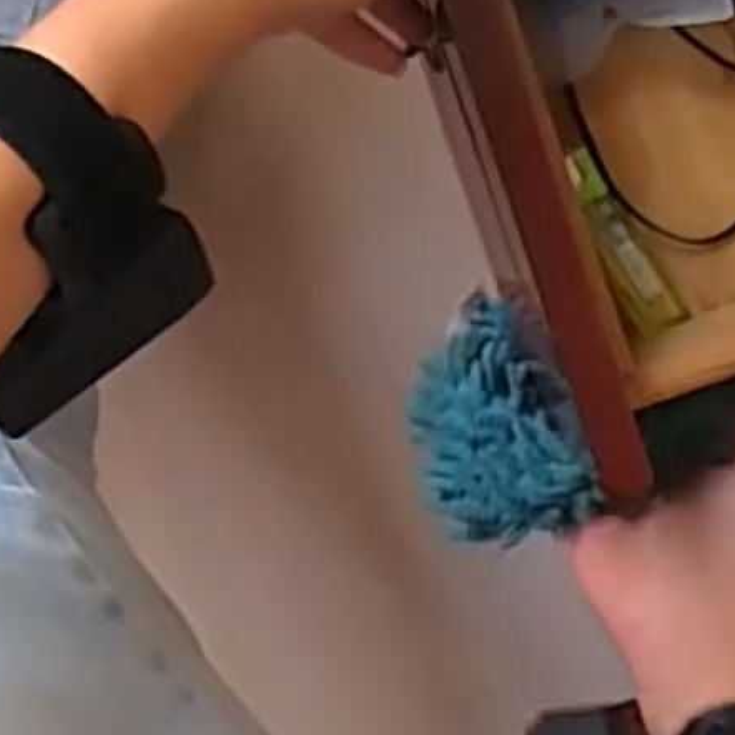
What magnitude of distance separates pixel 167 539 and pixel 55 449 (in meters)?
0.420

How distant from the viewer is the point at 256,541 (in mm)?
852

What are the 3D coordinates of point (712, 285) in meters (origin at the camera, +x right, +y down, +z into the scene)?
(0.142, -0.035, 0.510)

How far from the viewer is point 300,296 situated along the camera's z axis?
84.6cm

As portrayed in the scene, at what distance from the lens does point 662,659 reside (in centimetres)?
46.5

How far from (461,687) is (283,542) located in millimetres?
153

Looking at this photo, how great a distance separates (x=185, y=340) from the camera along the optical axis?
82.6 cm

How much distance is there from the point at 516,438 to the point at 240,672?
1.352 feet

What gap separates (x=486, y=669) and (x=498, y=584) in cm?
5.6

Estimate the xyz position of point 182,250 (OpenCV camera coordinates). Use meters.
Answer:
(-0.049, -0.031, 0.322)

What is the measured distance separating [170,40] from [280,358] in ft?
1.893

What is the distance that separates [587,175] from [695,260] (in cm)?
5.9

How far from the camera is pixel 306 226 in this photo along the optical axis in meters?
0.865

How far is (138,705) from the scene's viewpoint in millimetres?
335

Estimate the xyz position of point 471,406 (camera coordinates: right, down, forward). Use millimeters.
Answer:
(44, 16, 530)

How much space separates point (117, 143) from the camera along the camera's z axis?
26.3 cm

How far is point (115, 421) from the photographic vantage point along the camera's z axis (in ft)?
2.669

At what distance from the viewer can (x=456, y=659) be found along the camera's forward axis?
85.4 centimetres
